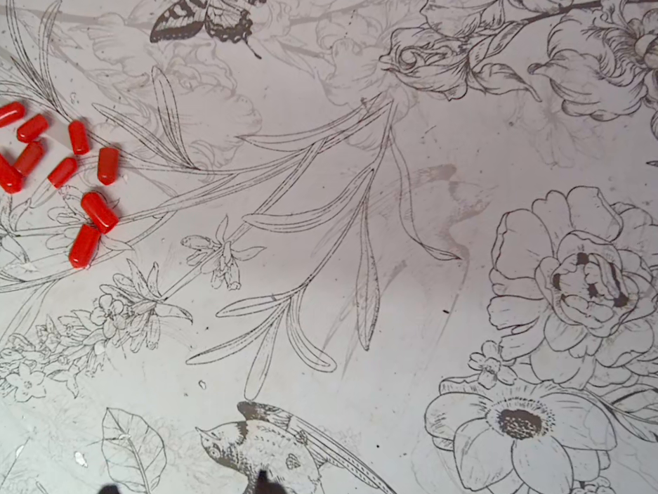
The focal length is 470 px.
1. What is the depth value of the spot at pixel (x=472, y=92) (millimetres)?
313
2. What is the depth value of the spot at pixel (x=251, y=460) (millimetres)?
257
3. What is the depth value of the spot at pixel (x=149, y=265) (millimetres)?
252
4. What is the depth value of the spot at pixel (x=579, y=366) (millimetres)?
311
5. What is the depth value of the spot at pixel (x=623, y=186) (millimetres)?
329
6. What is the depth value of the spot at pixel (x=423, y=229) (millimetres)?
296
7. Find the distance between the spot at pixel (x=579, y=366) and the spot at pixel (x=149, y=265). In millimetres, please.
242
